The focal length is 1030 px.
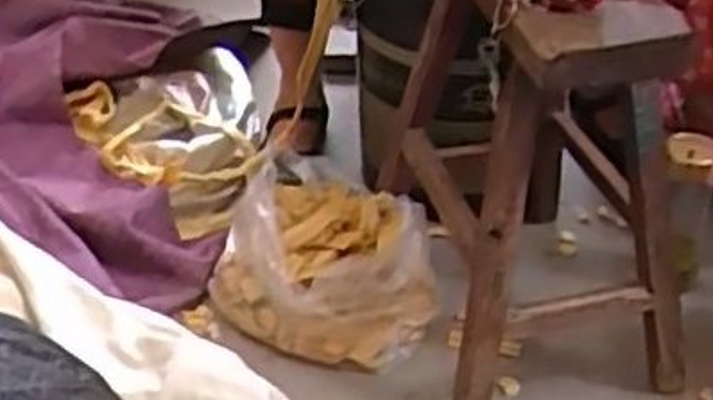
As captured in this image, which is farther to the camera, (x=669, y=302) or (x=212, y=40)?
(x=212, y=40)

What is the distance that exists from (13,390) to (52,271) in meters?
0.425

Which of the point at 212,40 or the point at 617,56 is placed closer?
the point at 617,56

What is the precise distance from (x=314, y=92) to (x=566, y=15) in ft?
2.872

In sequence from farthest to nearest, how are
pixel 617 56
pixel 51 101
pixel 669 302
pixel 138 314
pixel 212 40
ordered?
pixel 212 40 > pixel 51 101 > pixel 138 314 > pixel 669 302 > pixel 617 56

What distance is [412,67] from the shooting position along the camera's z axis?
1.243 meters

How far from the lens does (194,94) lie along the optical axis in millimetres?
1564

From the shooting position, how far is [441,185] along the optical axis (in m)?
1.092

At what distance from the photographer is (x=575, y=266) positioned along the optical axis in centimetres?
133.3

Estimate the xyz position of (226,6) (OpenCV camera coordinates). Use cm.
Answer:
(-26.3, -39.2, 210.9)

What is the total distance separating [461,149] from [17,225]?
1.768 ft

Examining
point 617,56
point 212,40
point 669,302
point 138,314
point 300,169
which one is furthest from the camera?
point 212,40

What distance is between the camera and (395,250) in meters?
1.176

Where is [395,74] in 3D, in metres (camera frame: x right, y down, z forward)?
(0.049, -0.159, 1.311)

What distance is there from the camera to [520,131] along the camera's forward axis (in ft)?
3.131

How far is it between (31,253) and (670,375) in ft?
2.390

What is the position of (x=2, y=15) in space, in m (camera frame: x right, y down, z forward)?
(-0.545, -0.285, 1.631)

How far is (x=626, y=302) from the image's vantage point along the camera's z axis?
1043 mm

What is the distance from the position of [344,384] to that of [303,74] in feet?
1.485

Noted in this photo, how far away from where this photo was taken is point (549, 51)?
84.8cm

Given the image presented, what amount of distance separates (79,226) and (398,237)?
395mm

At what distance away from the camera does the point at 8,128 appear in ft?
4.851

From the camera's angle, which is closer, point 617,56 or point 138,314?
point 617,56
